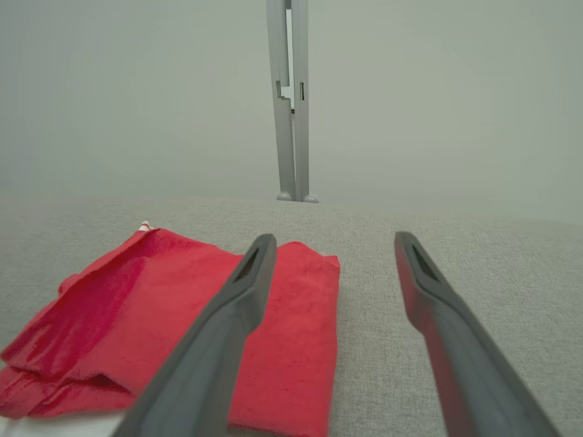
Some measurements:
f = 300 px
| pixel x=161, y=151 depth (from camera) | 32.0 in. |
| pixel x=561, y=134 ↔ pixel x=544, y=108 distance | 2.8 in. |
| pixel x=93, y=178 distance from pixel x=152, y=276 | 32.5 in. |
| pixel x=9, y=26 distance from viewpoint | 29.1 in. |
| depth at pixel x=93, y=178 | 35.7 in. |
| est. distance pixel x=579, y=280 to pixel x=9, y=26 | 47.1 in. |
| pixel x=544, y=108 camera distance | 21.7 in. |
